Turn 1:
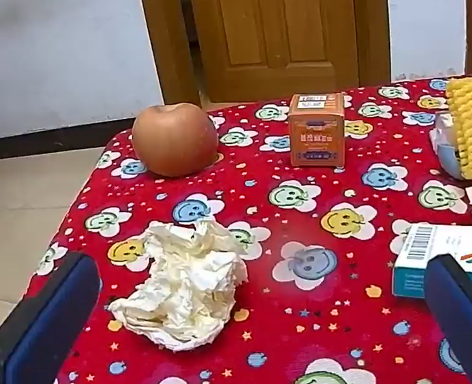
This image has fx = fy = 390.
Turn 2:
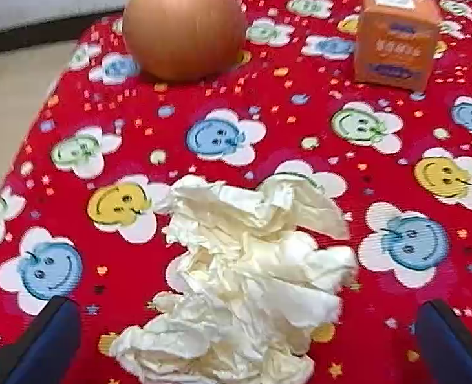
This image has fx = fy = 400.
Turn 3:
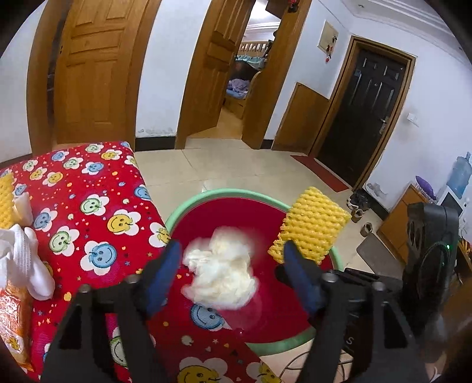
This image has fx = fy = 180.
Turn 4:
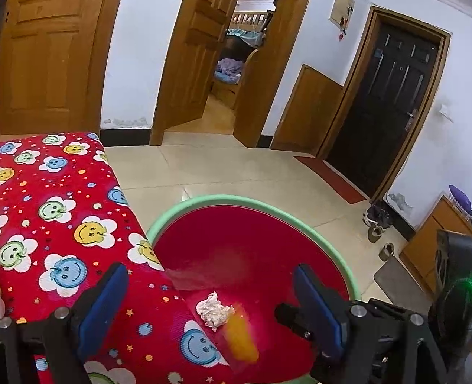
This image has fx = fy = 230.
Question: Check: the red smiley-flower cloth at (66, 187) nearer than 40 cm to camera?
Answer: Yes.

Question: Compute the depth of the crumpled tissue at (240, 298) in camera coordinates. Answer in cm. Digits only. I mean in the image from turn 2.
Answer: 11.8

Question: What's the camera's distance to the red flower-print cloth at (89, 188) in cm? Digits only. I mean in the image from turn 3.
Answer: 18.2

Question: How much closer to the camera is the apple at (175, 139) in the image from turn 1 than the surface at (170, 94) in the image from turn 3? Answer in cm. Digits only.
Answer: 84.6

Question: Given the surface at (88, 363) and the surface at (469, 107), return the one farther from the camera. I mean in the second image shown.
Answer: surface at (469, 107)

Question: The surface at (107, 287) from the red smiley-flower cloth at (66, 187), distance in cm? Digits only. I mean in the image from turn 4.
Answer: 16.4

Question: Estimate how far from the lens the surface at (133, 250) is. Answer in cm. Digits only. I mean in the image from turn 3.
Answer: 14.4

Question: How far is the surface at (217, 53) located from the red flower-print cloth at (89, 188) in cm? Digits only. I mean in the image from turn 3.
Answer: 187.1

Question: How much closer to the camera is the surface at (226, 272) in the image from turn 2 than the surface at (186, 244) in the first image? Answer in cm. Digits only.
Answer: 7.2

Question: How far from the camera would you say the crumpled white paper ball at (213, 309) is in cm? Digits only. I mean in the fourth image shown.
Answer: 37.9

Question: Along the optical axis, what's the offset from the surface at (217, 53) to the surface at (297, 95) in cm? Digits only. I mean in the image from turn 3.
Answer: 32.0

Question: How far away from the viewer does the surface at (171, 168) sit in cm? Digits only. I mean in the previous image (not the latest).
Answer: 126.6

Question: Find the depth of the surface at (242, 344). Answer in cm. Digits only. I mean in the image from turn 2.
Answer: 11.2

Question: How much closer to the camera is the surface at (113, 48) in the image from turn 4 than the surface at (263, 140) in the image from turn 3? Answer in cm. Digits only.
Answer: 103.6

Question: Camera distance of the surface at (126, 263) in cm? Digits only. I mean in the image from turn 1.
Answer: 25.1

